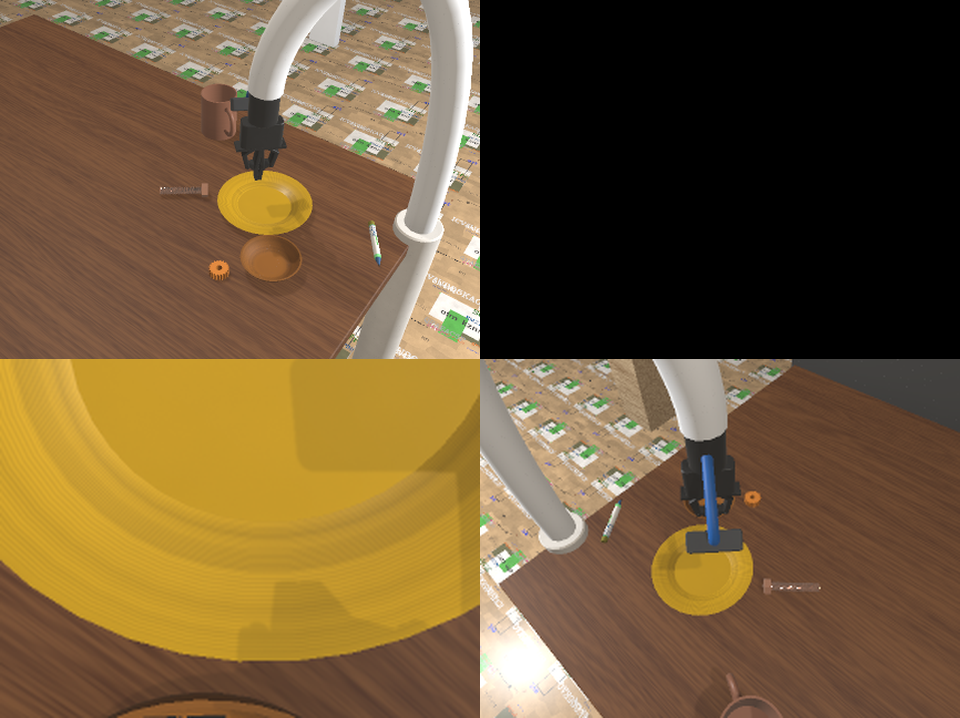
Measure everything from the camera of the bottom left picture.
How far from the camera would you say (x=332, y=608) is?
8.64 inches

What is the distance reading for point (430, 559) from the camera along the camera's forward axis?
21.4 cm

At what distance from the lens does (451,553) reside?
213 mm

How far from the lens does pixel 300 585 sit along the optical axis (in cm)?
21.7

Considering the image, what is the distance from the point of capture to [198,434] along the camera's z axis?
0.197 metres

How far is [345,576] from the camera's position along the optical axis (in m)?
0.216
